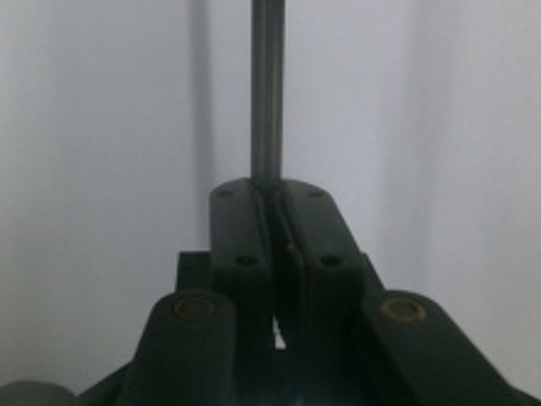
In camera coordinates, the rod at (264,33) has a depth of 0.092 metres.
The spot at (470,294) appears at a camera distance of 0.178 metres.
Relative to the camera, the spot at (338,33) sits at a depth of 0.169 metres.
